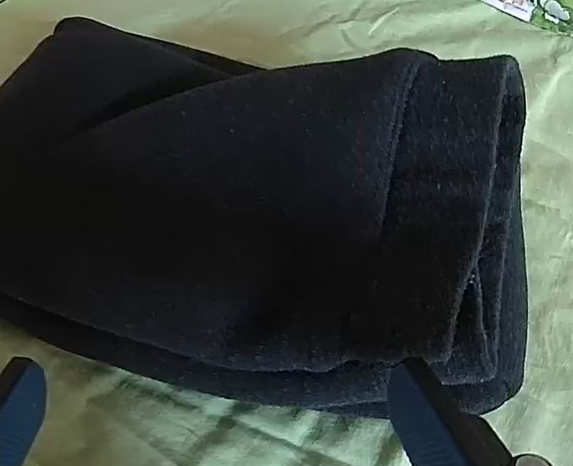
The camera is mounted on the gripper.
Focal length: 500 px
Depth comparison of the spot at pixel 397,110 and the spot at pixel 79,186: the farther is the spot at pixel 79,186.
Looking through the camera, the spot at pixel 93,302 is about 15.3 cm away.
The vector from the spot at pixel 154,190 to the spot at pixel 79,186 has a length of 3.1 cm.
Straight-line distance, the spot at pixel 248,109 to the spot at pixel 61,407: 12.8 cm.
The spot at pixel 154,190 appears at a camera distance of 16.5 cm.
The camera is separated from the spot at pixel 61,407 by 16.8 cm.
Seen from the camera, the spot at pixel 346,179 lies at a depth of 14.8 cm.
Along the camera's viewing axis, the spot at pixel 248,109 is 16.1 cm out.
